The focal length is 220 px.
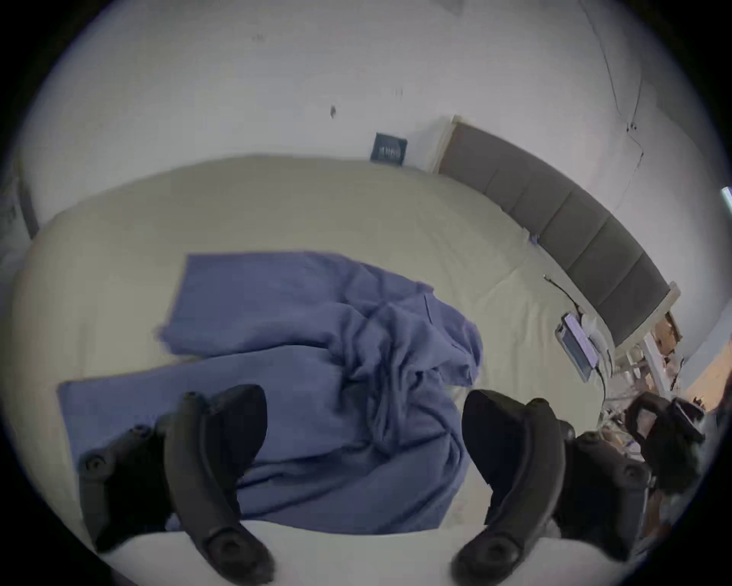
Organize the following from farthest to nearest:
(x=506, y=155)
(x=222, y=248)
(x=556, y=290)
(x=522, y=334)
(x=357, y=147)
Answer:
(x=357, y=147) > (x=506, y=155) > (x=556, y=290) > (x=522, y=334) > (x=222, y=248)

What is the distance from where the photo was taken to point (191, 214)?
28.9 centimetres

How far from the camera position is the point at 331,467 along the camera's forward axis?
12.3 cm

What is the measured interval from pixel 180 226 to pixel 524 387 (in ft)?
1.91

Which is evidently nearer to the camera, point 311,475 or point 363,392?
point 311,475

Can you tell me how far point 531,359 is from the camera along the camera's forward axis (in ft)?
0.86

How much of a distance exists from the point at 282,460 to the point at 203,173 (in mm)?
694

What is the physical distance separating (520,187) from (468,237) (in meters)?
0.46

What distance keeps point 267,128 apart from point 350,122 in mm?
335

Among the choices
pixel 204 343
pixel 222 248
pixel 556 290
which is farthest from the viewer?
pixel 556 290

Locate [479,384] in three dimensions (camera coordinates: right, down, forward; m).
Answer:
(0.131, 0.105, 0.217)

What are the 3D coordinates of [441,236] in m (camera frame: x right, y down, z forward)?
(0.157, -0.121, 0.426)

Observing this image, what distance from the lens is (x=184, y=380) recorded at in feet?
0.42

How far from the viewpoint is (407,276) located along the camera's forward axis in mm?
308

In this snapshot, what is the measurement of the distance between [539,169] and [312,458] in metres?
0.97

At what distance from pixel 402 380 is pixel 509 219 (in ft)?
2.49

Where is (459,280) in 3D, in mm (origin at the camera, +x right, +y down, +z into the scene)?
(154, -22, 337)

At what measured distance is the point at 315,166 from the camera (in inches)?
23.48

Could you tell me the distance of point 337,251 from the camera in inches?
12.06

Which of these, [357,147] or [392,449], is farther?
[357,147]

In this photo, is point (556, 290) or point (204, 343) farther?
point (556, 290)

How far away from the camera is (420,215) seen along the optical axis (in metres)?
0.47

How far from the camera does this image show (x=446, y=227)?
467mm
